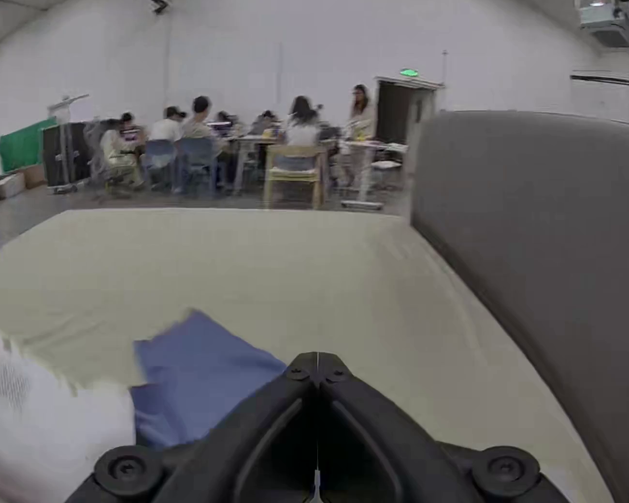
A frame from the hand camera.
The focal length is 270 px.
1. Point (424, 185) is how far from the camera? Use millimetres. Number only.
1093
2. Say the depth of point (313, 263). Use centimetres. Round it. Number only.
84
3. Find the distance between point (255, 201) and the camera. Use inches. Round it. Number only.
130
